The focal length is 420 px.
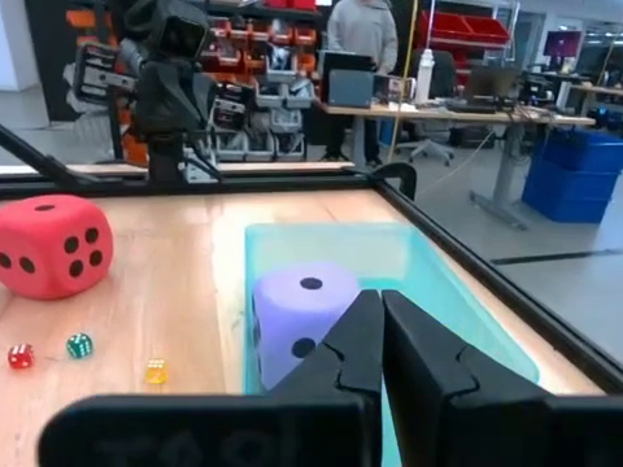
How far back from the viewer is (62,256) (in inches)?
16.26

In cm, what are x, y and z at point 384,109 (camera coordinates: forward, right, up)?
(228.1, 40.1, 67.2)

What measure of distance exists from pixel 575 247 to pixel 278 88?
2.107 metres

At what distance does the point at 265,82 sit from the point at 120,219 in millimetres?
1800

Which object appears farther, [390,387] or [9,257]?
[9,257]

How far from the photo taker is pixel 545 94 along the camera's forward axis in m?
2.945

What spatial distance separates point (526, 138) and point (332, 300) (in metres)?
3.389

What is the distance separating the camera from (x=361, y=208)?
71.1 cm

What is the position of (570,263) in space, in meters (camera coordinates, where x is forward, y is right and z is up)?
(2.423, 1.545, -0.182)

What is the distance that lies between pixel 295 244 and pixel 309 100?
1.951 metres

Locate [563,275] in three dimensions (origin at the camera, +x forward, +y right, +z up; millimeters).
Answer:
(2283, 1418, -237)

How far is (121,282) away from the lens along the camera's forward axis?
1.531ft

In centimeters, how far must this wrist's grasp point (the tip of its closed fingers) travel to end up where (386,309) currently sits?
1.5

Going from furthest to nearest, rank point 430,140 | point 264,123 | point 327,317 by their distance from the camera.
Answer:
point 430,140 → point 264,123 → point 327,317

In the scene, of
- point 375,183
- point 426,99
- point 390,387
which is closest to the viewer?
point 390,387

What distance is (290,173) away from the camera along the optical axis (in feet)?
2.604

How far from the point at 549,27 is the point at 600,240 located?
125.43 inches

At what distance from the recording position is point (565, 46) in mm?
4606

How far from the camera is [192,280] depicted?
1.563 ft

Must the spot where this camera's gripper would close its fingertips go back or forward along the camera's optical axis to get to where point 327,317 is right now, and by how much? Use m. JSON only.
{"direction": "forward", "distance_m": 0.178}

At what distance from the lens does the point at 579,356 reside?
363 millimetres

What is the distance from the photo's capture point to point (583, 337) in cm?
37.8

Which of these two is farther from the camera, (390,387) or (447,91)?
(447,91)

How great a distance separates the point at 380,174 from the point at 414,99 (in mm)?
2053

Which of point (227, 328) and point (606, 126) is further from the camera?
point (606, 126)

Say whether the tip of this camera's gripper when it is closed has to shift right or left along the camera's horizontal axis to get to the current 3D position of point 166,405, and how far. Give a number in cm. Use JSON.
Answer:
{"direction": "left", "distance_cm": 2.9}

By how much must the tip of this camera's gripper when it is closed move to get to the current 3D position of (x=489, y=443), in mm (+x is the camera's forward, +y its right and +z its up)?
(-64, 2, -3)
